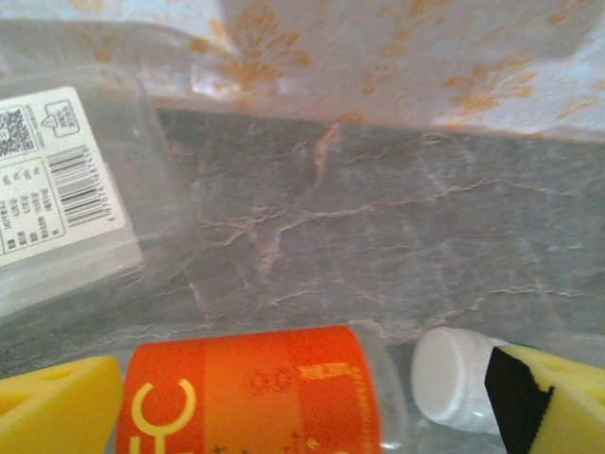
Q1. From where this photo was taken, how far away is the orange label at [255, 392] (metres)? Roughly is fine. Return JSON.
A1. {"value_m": 0.11}

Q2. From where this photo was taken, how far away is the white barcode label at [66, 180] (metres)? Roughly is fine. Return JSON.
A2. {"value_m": 0.13}

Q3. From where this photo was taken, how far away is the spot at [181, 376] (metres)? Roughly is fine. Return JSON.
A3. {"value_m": 0.11}

